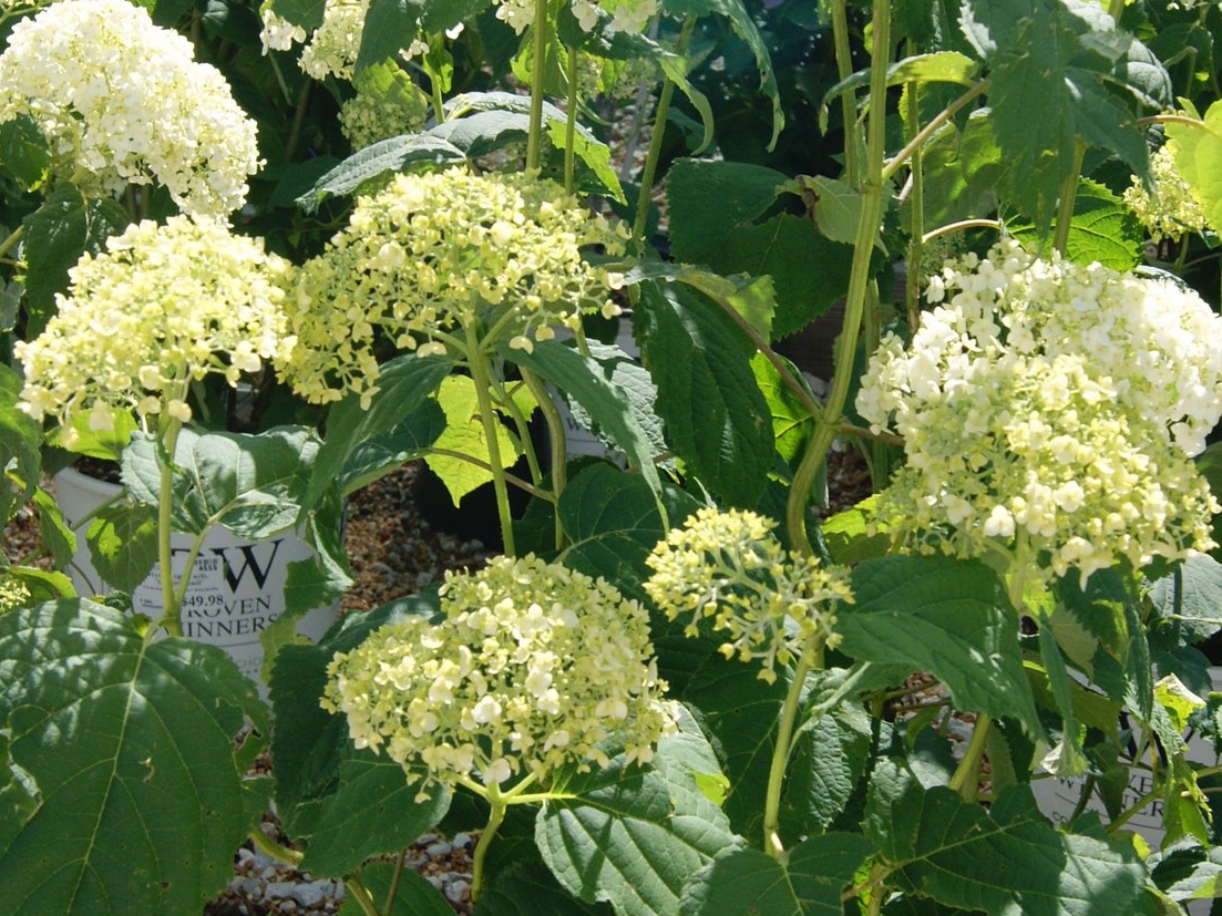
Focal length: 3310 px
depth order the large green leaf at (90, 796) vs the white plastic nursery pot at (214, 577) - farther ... The white plastic nursery pot
